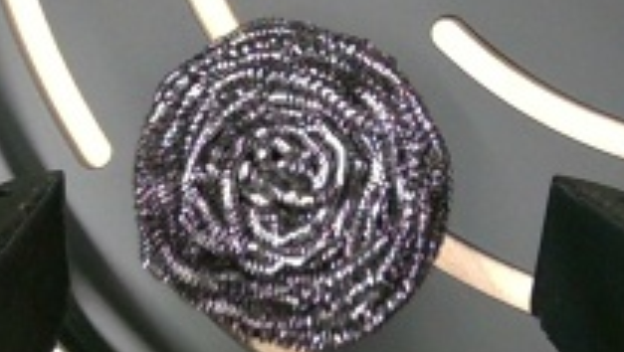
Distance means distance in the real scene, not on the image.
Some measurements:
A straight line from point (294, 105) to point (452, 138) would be 5 centimeters long.
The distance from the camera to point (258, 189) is 11 centimeters.
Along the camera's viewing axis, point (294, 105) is 11 centimeters out.
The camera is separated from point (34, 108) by 15 centimeters.
